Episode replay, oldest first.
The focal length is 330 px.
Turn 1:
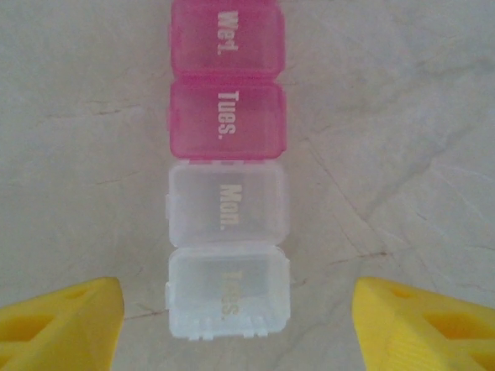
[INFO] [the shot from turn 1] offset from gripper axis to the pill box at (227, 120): Left 0.1 in and up 1.5 in
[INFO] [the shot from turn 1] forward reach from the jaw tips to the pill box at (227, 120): 1.6 in
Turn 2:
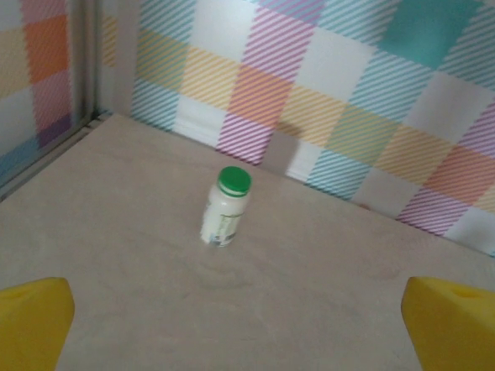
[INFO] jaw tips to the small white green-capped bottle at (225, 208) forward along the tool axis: 10.4 in
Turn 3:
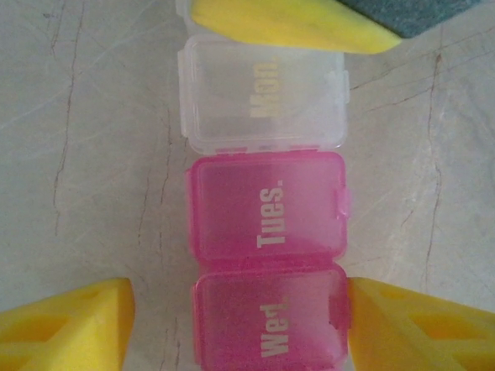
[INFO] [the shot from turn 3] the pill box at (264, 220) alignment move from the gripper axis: Right 0.3 in and up 1.0 in
